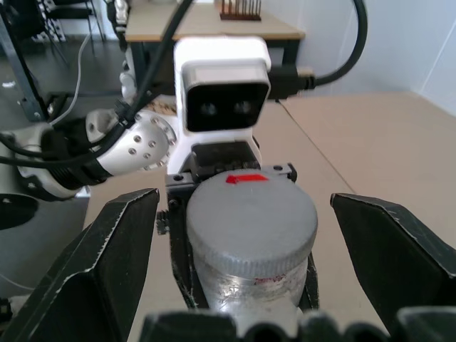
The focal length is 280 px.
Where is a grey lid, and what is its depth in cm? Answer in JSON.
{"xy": [252, 229], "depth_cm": 9.1}
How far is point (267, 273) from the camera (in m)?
0.084
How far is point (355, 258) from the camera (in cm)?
8.7
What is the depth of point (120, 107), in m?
0.178
